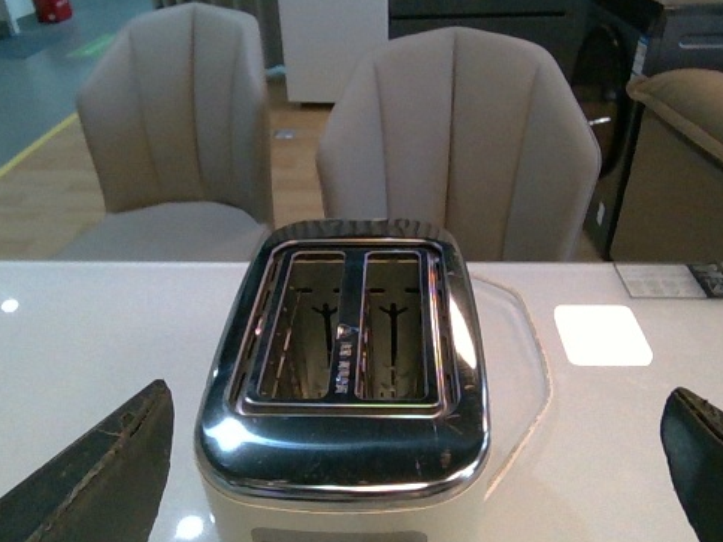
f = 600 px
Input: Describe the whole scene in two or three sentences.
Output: A shiny two-slot toaster with a cream-coloured body stands on a glossy white table, with a pale cord lying beside it. Two padded chairs with vertical seams are on the far side of the table, and dark gripper fingers show at the left and right edges. Behind the chairs are a wood-look floor and some dark and white furniture or appliances.
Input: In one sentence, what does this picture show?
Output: It shows an empty two-slot toaster with a shiny metal top on a white table, between the dark fingers of a gripper and in front of two upholstered chairs.
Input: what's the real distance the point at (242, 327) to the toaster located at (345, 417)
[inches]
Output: About 4 inches, straight-line.
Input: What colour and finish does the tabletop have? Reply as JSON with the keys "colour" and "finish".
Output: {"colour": "white", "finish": "glossy"}
